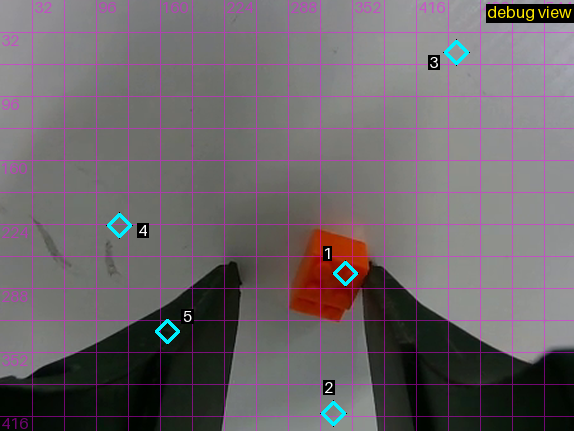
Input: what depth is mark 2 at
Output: 0.182 metres
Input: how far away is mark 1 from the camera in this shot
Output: 0.134 metres
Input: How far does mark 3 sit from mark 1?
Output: 0.062 metres
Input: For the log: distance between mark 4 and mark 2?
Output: 0.102 metres
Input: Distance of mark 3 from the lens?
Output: 0.114 metres
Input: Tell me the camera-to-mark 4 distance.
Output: 0.145 metres
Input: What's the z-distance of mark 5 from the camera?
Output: 0.094 metres
